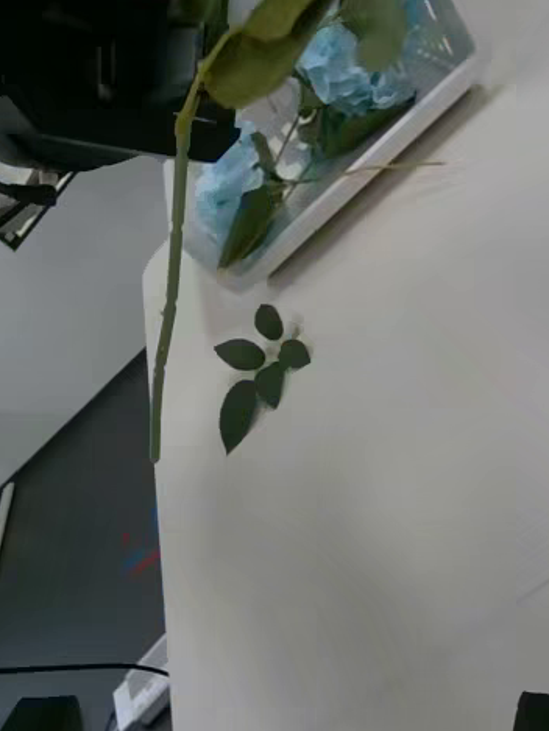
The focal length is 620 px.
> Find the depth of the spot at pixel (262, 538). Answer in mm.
Approximately 483 millimetres
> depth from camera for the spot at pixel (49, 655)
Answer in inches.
Approximately 82.2 inches
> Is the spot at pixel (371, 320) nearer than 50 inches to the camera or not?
Yes
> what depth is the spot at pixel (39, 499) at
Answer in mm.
Approximately 2915 millimetres
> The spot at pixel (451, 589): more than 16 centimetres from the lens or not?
Yes
